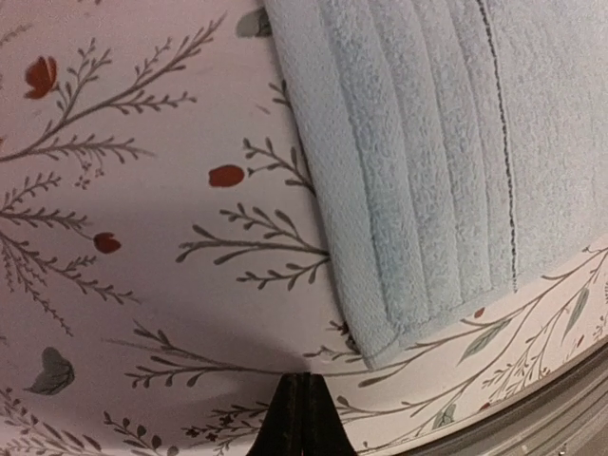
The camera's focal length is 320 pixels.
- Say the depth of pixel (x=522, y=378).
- About 127 mm.
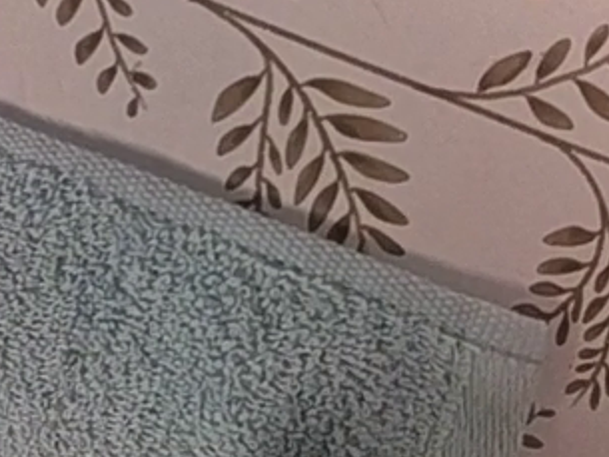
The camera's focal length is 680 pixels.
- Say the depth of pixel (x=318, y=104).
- About 108 mm.
